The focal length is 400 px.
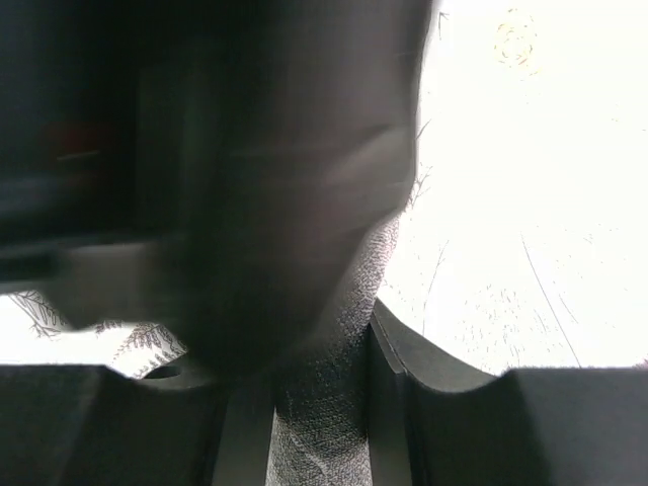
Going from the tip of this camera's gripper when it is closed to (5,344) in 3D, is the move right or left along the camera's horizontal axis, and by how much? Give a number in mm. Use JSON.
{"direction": "left", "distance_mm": 138}

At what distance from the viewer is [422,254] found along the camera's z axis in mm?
151

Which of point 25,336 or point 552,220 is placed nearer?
point 552,220

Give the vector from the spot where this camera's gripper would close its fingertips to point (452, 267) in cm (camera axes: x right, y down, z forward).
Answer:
(5.0, -1.1, 0.2)

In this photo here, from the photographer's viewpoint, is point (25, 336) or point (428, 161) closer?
point (428, 161)

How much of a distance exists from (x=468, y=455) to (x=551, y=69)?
0.138 metres

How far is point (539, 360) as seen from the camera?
0.518ft

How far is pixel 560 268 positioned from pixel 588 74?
2.69 inches

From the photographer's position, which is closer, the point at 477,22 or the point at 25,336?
the point at 477,22

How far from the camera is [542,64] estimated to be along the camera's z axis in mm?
133

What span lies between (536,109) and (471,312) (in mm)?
77

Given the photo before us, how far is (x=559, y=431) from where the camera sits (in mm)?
31

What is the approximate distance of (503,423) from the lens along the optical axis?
1.32 inches

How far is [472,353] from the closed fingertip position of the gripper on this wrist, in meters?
0.066

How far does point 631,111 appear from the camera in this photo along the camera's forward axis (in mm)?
135

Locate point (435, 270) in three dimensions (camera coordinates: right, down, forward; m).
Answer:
(0.043, 0.009, 0.152)

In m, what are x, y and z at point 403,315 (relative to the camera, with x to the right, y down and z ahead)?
(0.031, 0.027, 0.157)

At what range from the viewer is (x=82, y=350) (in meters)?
0.171

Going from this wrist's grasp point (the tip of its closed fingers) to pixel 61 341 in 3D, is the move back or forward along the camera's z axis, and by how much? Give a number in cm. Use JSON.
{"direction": "forward", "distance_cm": 2.1}

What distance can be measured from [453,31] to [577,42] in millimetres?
41

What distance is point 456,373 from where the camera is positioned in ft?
0.238

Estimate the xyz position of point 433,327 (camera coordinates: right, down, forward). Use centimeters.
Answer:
(4.3, 3.2, 15.7)

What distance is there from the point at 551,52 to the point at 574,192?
0.049 m

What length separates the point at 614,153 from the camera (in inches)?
5.43

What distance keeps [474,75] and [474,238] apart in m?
0.057
